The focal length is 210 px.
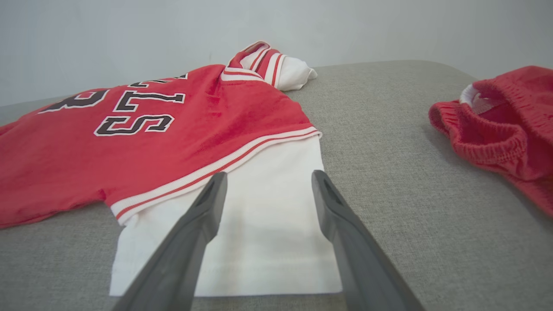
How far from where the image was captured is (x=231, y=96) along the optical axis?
0.693 feet

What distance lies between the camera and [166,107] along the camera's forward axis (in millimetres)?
220

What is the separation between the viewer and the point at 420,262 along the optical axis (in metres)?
0.119

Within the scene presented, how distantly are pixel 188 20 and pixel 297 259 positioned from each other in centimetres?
55.8

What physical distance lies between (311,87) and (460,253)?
0.235 meters

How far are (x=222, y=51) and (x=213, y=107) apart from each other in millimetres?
372

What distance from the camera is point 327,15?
46.9 centimetres

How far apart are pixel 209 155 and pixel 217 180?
7.7 centimetres

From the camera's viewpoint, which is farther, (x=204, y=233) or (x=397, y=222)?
(x=397, y=222)

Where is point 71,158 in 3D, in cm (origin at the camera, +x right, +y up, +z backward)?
(-18.3, 1.2, -18.2)

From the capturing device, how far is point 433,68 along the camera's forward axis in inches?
13.61

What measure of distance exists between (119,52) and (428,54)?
76.2 cm

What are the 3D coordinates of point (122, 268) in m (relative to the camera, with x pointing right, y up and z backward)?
(-0.092, -0.057, -0.122)

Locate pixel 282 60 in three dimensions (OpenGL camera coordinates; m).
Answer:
(0.006, 0.140, -0.266)

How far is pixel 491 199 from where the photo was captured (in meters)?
0.143

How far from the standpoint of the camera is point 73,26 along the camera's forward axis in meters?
0.454

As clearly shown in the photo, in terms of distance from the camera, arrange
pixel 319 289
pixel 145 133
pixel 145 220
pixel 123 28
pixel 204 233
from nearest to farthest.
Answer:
pixel 204 233 → pixel 319 289 → pixel 145 220 → pixel 145 133 → pixel 123 28

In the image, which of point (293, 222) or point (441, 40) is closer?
point (293, 222)

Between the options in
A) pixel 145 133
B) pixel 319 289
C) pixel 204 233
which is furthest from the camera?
pixel 145 133

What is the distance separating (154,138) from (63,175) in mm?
77

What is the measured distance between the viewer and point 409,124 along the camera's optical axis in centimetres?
20.7

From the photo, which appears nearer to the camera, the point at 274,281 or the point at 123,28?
the point at 274,281

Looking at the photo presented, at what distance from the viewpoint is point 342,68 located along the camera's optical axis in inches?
13.78
